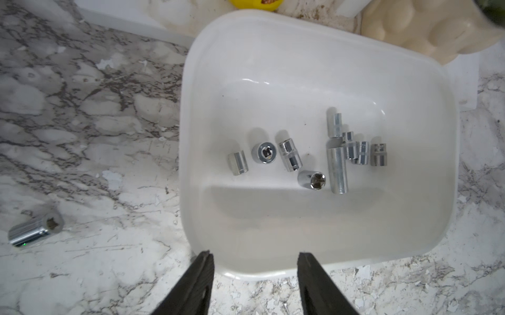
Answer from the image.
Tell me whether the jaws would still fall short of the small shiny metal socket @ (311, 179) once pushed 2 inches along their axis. Yes
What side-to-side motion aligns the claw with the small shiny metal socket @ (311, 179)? 2.2 inches to the right
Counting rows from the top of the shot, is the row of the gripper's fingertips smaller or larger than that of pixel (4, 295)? Smaller
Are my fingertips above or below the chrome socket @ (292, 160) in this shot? Below
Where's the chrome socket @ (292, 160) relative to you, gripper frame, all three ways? 1.6 inches to the right, then 0.1 inches up, then 4.2 inches forward
